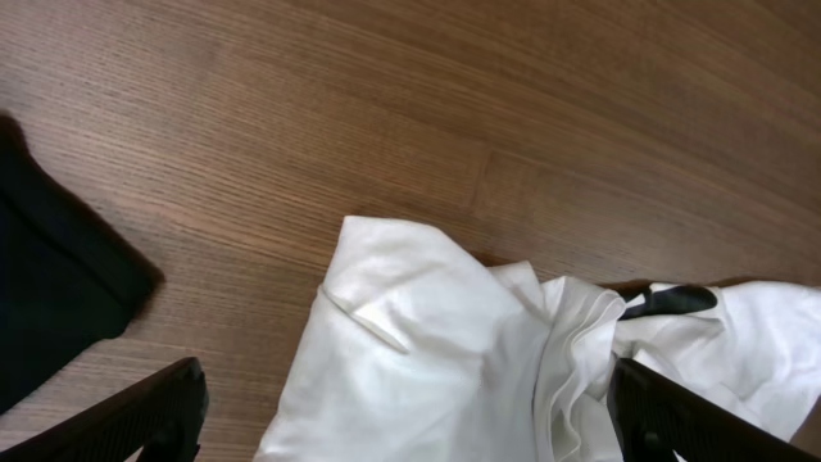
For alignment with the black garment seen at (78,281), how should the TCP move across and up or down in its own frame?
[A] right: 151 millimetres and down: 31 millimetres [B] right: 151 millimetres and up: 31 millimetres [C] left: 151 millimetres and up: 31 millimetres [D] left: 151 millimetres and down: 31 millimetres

D

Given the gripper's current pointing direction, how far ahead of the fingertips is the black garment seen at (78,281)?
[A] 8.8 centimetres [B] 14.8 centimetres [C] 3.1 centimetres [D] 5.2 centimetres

A

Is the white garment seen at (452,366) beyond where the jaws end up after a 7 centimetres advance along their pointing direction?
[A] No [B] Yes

B

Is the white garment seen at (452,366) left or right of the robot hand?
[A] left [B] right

B

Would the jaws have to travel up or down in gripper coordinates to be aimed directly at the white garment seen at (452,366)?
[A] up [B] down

B

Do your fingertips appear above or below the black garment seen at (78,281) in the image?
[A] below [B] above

A

